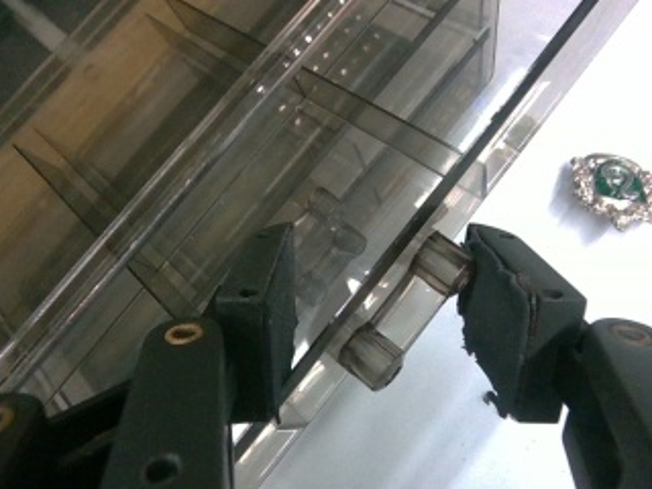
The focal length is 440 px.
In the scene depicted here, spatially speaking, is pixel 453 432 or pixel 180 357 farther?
pixel 453 432

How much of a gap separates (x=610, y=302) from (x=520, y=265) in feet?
0.378

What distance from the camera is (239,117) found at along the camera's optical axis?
10.3 centimetres

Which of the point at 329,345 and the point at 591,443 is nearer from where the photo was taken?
the point at 591,443

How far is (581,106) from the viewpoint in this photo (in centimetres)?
19.3

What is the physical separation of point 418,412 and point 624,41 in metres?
0.189

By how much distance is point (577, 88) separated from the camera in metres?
0.195

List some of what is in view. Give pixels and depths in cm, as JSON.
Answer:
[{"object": "cylindrical drawer handle", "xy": [406, 310], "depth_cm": 9.5}]

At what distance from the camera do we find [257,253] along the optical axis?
9.0 cm

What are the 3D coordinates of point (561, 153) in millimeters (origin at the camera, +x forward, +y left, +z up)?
(189, -103, 40)

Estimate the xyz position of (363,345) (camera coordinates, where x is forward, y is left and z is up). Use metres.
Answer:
(0.090, -0.008, -0.020)

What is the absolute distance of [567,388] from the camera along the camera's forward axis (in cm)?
7.0

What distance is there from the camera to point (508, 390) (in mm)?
77

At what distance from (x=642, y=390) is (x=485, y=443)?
0.409 feet

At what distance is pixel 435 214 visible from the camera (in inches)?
3.78

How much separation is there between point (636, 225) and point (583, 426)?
0.143 m

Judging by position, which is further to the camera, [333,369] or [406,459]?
[406,459]

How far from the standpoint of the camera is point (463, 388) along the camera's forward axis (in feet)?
0.567
